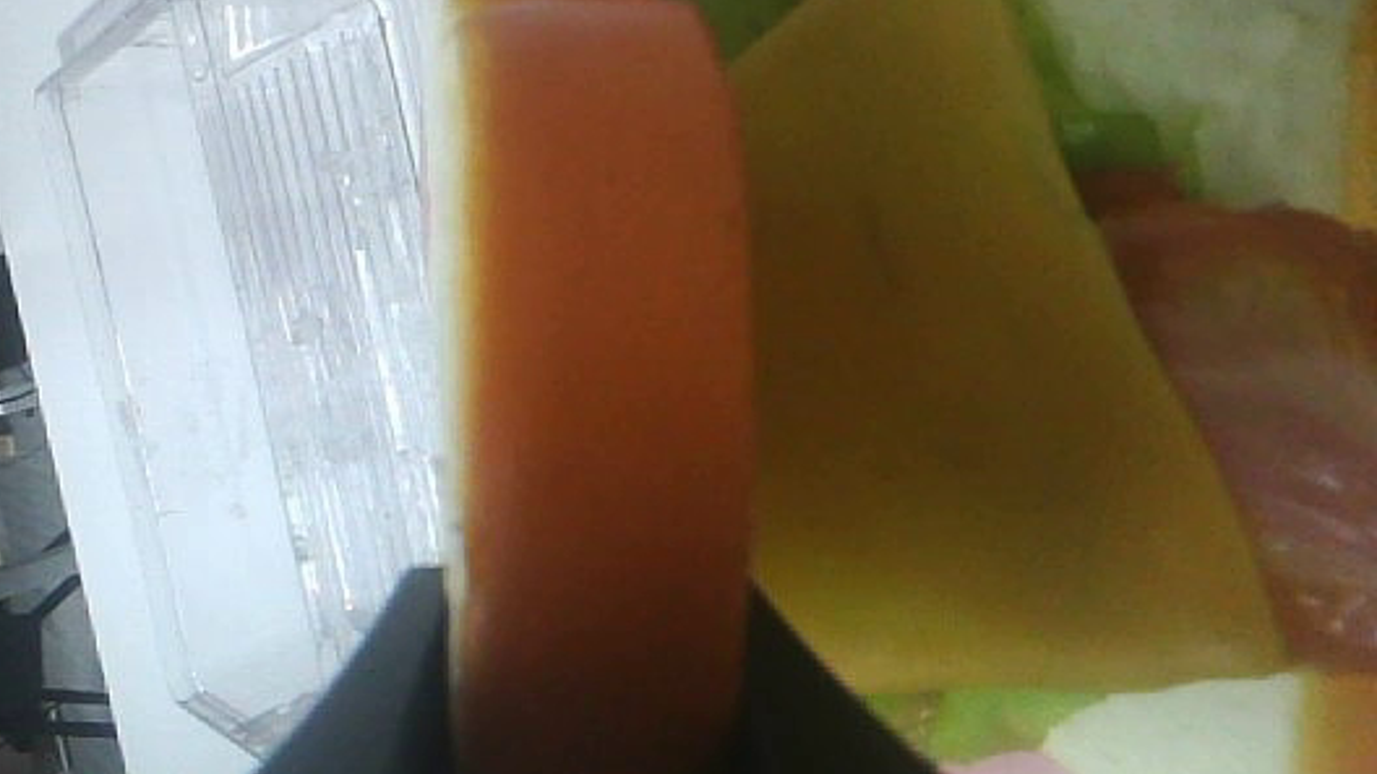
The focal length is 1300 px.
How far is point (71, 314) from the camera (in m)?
0.596
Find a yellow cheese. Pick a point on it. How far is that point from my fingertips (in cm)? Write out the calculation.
Where the fingertips would meet: at (546, 650), depth ≈ 12.0 cm
Yellow cheese: at (997, 509), depth ≈ 13.5 cm
Ahead = object depth − fingertip depth = 13.5 − 12.0 = 1.5 cm
Right of the fingertips ≈ 4.7 cm
Down from the fingertips ≈ -1.1 cm
Straight-line distance = √(ahead² + right² + down²) = √(1.5² + 4.7² + (-1.1)²) = 5.1 cm
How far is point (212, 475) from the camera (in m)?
0.426
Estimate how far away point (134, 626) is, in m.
0.625
